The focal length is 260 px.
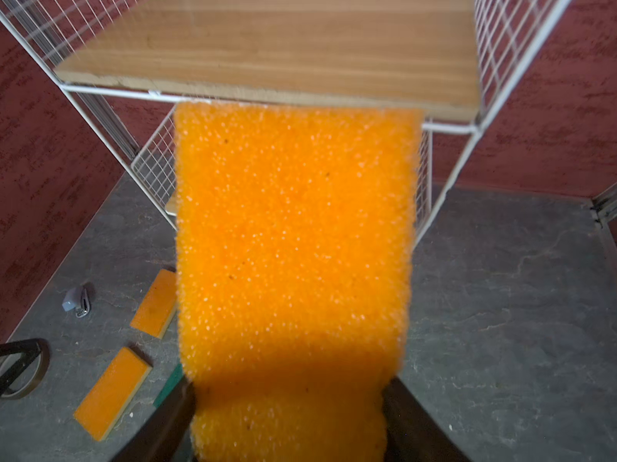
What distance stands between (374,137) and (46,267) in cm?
85.9

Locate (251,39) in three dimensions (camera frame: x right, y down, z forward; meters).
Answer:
(-0.040, -0.126, 0.177)

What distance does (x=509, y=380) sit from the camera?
0.44 metres

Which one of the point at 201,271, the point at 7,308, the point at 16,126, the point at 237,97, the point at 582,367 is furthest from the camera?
the point at 7,308

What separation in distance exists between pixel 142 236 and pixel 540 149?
2.821 ft

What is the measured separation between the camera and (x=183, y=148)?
0.07m

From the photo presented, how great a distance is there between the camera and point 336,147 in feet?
0.23

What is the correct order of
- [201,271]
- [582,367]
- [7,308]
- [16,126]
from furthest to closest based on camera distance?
[7,308]
[16,126]
[582,367]
[201,271]

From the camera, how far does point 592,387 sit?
433mm

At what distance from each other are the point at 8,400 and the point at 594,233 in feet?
3.73

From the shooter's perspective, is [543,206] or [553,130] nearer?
[553,130]

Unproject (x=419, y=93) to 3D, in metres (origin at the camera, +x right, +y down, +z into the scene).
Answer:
(0.056, -0.066, 0.137)

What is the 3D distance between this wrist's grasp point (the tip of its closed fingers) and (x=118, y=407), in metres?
0.50

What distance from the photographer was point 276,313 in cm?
7.5

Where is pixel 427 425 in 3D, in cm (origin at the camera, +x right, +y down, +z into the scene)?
(2.9, 4.5, 6.8)

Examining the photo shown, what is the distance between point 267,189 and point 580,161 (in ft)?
2.35

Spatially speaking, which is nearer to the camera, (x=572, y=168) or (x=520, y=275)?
(x=520, y=275)

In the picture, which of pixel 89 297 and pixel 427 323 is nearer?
pixel 427 323

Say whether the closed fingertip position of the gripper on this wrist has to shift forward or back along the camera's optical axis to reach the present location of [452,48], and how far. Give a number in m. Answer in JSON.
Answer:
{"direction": "forward", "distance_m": 0.059}

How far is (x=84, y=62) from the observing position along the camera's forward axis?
0.585 feet

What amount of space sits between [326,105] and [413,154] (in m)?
0.09

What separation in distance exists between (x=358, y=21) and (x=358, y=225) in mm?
170

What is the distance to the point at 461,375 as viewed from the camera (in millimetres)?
444

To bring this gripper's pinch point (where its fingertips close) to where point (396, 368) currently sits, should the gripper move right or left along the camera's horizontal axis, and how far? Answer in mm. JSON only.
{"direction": "right", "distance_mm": 36}

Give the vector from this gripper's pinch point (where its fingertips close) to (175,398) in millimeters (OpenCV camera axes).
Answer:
(-27, -4, -24)

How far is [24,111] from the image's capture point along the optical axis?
50.1 centimetres

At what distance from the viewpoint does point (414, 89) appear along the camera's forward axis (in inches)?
5.44
